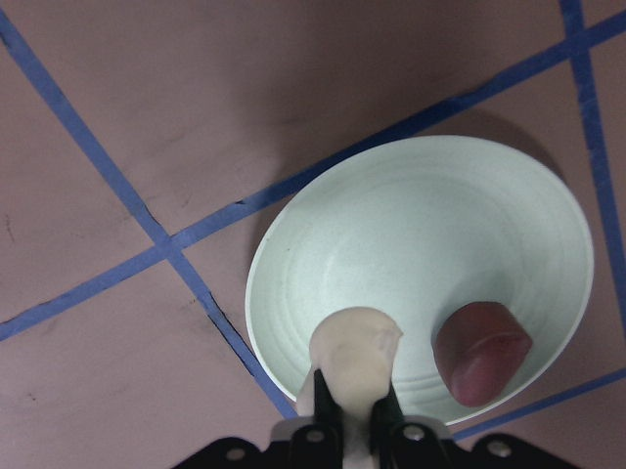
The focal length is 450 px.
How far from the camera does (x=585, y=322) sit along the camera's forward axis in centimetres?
30.1

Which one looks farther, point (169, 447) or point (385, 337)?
point (169, 447)

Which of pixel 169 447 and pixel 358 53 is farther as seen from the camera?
pixel 169 447

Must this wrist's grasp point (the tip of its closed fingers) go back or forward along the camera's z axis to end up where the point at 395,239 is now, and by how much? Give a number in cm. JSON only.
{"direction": "forward", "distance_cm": 10.1}

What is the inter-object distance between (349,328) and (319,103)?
0.120m

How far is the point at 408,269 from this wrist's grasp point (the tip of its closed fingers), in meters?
0.125

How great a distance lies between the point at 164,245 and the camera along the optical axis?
257mm

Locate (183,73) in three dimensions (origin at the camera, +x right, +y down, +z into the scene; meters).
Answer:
(-0.064, -0.077, 0.217)

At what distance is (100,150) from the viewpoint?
23.1 cm

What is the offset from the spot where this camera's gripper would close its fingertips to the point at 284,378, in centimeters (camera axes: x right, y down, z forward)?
(-3.2, 3.0, 11.6)

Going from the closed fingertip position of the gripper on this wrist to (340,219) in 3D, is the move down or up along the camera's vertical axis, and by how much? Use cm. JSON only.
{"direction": "up", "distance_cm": 6.7}

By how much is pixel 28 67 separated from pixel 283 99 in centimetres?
12.0

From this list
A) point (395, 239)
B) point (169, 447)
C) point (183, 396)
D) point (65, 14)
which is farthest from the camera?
point (169, 447)

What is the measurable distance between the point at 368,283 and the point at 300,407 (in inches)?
4.69

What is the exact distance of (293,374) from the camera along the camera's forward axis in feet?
0.931

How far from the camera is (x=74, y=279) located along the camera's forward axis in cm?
26.3

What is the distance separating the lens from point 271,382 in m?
0.307

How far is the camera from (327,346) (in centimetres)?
16.0

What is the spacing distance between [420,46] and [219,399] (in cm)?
25.3

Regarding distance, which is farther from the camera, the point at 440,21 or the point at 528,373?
the point at 528,373

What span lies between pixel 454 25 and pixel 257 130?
0.107 meters

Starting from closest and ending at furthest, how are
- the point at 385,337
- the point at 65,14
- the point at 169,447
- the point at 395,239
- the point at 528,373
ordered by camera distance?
1. the point at 385,337
2. the point at 65,14
3. the point at 395,239
4. the point at 528,373
5. the point at 169,447

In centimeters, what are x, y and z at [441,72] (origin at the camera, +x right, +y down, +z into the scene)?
(6.2, -8.0, 22.4)

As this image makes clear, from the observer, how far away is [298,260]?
26.2 cm

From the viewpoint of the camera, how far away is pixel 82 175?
0.236 m

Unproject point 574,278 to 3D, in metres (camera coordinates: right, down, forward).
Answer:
(0.149, 0.026, 0.262)

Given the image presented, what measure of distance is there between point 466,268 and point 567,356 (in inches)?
4.46
